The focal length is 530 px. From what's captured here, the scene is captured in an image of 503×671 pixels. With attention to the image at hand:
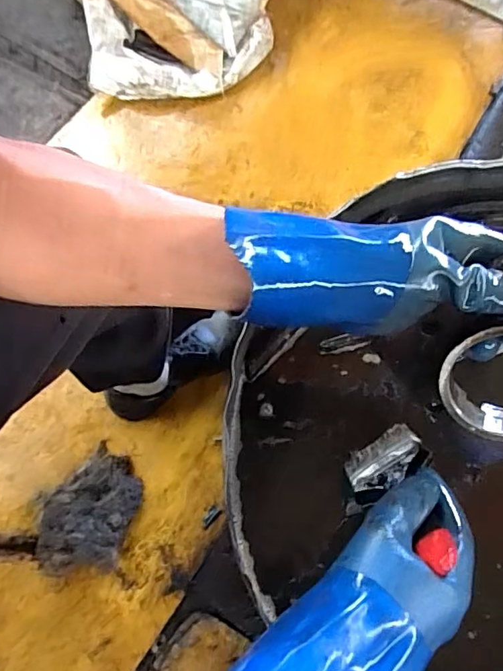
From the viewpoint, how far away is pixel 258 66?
3.867 ft

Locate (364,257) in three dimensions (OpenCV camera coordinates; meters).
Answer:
(0.074, -0.047, 0.339)

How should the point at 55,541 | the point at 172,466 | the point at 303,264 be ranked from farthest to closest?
the point at 172,466 → the point at 55,541 → the point at 303,264

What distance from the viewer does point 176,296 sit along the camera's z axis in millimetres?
374

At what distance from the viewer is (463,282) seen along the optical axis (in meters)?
0.330

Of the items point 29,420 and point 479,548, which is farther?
point 29,420

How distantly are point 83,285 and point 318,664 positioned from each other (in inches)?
10.45

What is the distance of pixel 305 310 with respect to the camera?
1.114 ft

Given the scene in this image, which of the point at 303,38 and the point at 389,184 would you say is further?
the point at 303,38

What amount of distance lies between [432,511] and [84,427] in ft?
2.257

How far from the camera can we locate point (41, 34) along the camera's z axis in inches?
48.64

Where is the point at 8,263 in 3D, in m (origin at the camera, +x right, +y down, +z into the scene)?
(-0.143, -0.040, 0.359)

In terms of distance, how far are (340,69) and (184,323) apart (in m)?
0.728

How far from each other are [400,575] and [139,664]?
62.8cm

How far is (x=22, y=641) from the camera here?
2.540ft

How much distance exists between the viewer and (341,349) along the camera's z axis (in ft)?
1.765

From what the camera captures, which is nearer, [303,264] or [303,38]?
[303,264]

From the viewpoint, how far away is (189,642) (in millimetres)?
749

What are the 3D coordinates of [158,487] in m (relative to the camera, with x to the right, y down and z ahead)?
(-0.138, 0.245, 0.847)

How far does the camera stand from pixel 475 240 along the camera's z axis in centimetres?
36.2

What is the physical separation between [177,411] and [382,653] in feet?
2.221

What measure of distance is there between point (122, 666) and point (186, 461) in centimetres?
30.1

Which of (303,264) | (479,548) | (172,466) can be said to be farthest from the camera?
(172,466)
